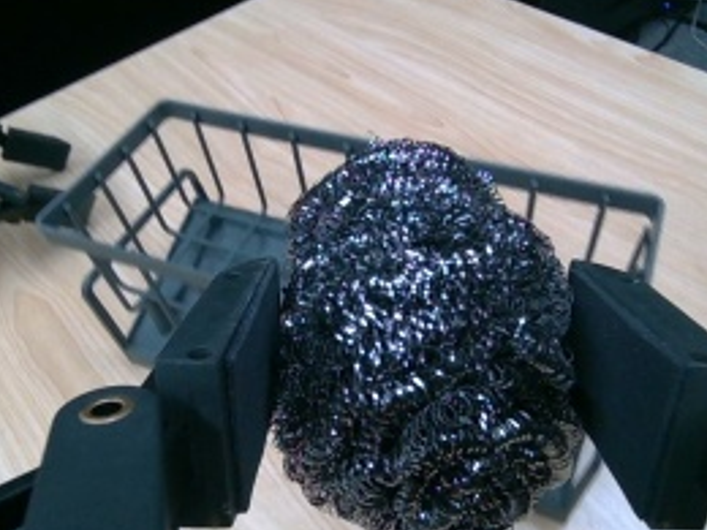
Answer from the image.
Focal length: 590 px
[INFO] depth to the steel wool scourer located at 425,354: 0.082 metres
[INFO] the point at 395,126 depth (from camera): 0.425 metres
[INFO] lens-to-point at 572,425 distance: 0.090 metres
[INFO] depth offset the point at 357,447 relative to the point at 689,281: -0.225 metres
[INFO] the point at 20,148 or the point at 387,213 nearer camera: The point at 387,213
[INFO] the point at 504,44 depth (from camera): 0.481 metres
